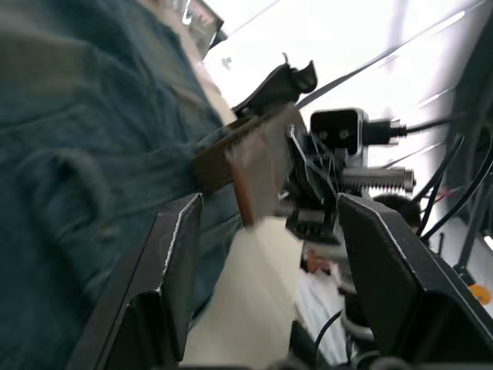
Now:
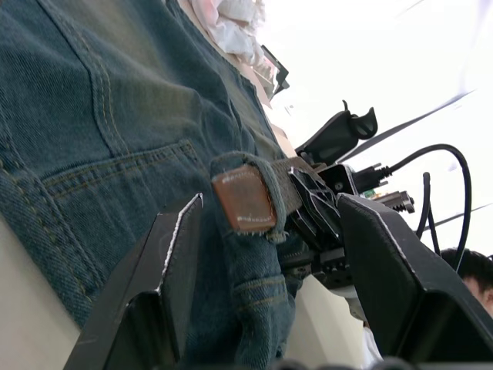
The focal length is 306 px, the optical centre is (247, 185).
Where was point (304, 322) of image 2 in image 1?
[229, 286]
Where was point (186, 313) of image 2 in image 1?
on the gripper
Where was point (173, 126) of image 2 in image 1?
[56, 90]
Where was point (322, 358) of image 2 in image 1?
[247, 317]
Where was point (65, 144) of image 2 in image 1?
out of view
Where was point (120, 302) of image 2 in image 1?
on the gripper
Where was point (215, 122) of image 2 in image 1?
[120, 81]
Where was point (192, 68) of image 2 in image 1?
[87, 17]
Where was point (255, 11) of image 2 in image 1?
out of view
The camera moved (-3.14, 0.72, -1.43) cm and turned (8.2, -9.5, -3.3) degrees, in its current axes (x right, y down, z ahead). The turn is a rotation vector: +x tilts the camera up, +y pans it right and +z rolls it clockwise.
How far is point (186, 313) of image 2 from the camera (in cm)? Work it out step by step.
Same point in image 1: it moves with the camera, so can't triangulate
Depth by eye ≈ 7.4 cm
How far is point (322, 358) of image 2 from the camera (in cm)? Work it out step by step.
Same point in image 1: (247, 317)
Lens distortion: small
With the camera's turn undone = (247, 317) rotated by (-8.2, 9.5, 3.3) degrees = (291, 376)
Shift in x = 291 - 322 = -31 px
Pixels from centre = 291 - 247 = 44 px
Depth = (focal length * move right - pixels from centre * move ahead) / shift = (306 * (-3.14) - 44 * (-1.43)) / (-31) = (-960.84 - (-62.92)) / (-31) = -897.92 / (-31) = 29.0 cm
